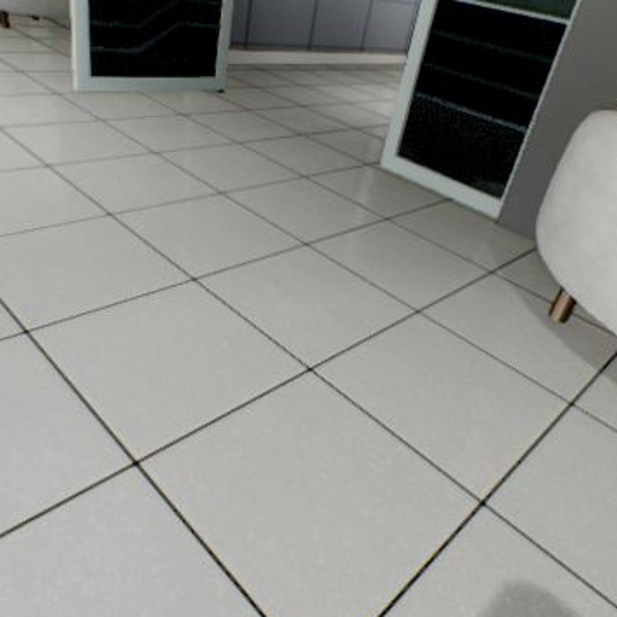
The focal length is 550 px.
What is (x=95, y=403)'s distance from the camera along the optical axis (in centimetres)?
120

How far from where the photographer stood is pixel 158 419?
1199 mm

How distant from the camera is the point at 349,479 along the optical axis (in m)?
1.16

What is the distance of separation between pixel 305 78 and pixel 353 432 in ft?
13.3

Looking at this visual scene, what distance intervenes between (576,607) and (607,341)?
103 centimetres

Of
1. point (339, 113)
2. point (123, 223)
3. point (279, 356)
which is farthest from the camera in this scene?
point (339, 113)

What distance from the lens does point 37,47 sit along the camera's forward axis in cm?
390

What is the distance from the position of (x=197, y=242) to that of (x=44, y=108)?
1.58 meters

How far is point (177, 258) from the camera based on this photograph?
177 centimetres

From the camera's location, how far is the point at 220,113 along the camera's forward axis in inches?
129

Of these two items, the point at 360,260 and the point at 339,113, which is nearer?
the point at 360,260

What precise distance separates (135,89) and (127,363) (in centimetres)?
257

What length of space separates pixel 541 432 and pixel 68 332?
1199mm

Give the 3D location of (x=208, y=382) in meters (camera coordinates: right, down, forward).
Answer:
(-0.24, 0.17, 1.32)

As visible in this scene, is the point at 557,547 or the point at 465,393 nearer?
the point at 557,547

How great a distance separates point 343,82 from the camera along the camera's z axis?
4.80m

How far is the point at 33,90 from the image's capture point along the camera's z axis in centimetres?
301

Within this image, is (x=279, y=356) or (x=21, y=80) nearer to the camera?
(x=279, y=356)

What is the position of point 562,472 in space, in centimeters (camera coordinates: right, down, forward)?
(57, 37, 129)

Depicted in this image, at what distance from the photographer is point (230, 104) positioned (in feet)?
11.5

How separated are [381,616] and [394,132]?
2.38 m

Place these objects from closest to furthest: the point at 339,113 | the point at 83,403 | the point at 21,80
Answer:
the point at 83,403 < the point at 21,80 < the point at 339,113

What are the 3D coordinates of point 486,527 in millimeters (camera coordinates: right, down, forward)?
(350, 428, 1127)
